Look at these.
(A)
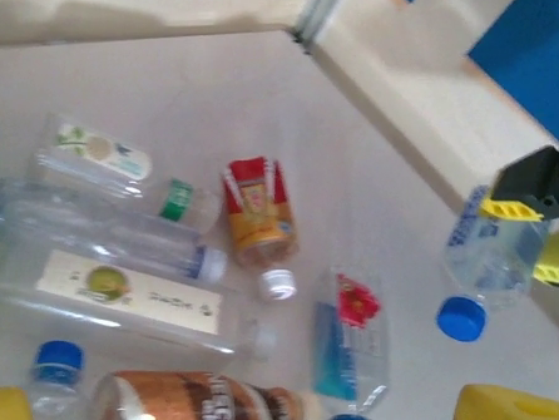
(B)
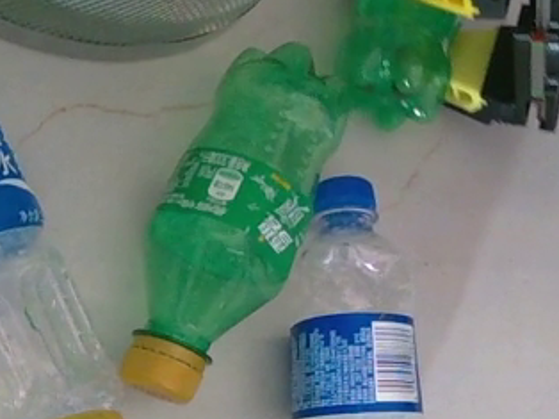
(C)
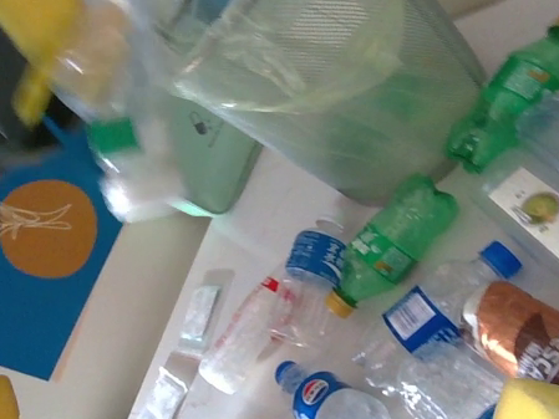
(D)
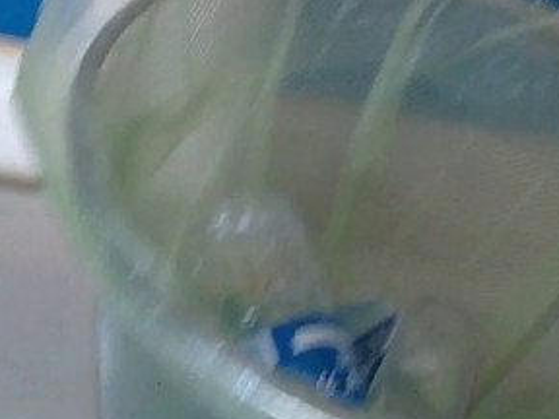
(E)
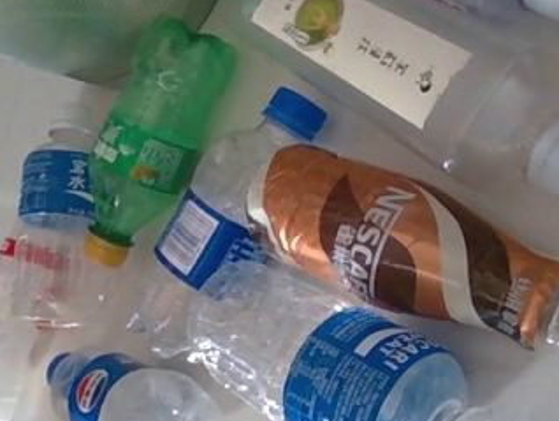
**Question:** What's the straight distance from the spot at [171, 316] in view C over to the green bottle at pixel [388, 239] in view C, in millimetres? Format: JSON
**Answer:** {"estimate_mm": 488}

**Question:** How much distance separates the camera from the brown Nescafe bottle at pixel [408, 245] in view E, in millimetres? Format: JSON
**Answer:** {"estimate_mm": 277}

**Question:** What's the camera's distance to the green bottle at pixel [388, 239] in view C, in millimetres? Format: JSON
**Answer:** {"estimate_mm": 465}

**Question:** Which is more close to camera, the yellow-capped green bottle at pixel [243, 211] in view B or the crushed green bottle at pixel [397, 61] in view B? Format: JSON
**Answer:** {"estimate": "yellow-capped green bottle"}

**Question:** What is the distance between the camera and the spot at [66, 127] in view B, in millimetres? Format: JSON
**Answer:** {"estimate_mm": 322}

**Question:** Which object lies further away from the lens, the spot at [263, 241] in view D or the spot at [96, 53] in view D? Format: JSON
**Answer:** {"estimate": "spot at [263, 241] in view D"}

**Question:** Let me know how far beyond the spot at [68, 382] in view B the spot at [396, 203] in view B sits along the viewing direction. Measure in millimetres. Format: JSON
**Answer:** {"estimate_mm": 119}

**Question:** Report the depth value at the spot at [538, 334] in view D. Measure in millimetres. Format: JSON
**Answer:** {"estimate_mm": 412}

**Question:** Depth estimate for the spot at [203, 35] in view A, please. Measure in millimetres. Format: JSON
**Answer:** {"estimate_mm": 680}

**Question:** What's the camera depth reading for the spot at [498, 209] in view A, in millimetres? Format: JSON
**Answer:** {"estimate_mm": 391}

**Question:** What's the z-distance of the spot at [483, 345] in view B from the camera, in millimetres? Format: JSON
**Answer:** {"estimate_mm": 386}

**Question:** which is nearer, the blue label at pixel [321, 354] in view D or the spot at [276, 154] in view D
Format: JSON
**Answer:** {"estimate": "blue label at pixel [321, 354] in view D"}

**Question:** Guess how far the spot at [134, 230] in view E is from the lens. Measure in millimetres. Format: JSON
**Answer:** {"estimate_mm": 439}

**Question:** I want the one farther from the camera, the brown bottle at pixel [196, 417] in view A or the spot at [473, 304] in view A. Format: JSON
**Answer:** {"estimate": "spot at [473, 304] in view A"}

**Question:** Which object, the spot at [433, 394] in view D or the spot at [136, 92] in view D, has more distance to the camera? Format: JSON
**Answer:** {"estimate": "spot at [433, 394] in view D"}

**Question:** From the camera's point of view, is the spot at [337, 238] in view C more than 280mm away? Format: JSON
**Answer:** {"estimate": true}

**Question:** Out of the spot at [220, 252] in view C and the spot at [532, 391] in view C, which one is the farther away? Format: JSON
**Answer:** {"estimate": "spot at [220, 252] in view C"}

